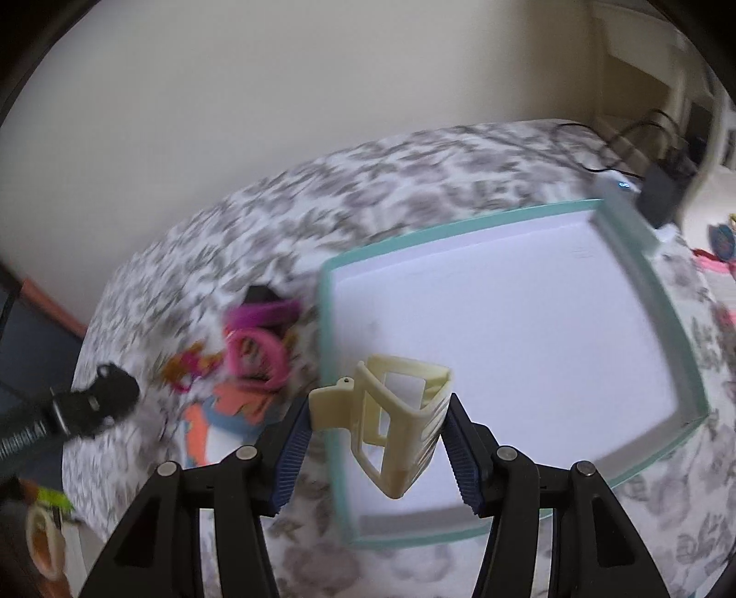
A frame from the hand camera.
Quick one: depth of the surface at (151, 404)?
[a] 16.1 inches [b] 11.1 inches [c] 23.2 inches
[b]

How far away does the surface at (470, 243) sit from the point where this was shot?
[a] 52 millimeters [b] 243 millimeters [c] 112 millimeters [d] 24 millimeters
[b]

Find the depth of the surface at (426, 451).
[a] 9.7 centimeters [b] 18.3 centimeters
[a]

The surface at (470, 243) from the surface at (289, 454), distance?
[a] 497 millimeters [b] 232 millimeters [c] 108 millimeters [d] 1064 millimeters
[b]

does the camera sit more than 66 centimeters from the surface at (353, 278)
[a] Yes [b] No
[b]

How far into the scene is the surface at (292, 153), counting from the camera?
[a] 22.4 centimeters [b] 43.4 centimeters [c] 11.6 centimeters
[b]

